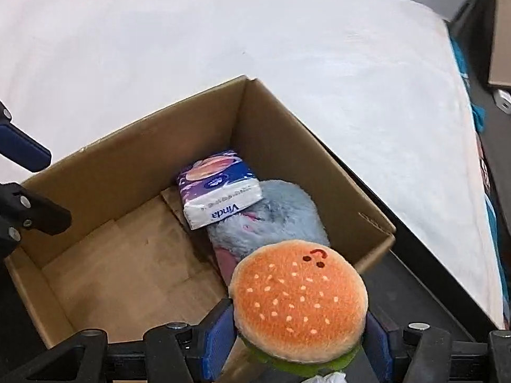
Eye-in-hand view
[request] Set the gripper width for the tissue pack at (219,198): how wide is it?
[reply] 50mm
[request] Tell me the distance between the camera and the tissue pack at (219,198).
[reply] 247mm
